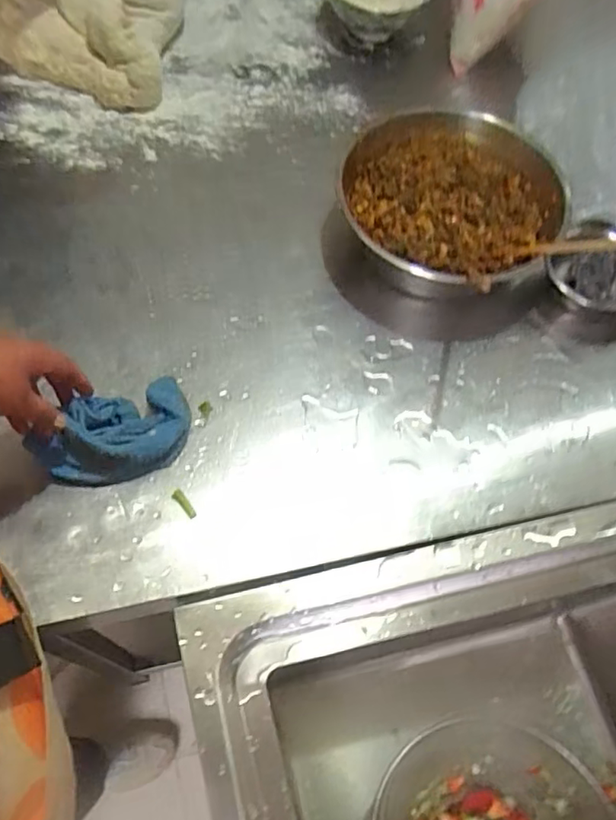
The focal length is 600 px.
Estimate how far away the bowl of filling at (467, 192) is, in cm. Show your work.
Edge pixels: (341, 204), (566, 204)
Real span ~ 25.3 cm
Span in pixels = 566 - 341 = 225 px
Depth = focal length * real span / span in pixels = 600 * 25.3 / 225 = 67.5 cm
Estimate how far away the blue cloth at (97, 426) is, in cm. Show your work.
Edge pixels: (23, 443), (190, 408)
Real span ~ 16.7 cm
Span in pixels = sqrt((190 - 23)**2 + (443 - 408)**2) = 171 px
Depth = focal length * real span / span in pixels = 600 * 16.7 / 171 = 58.6 cm
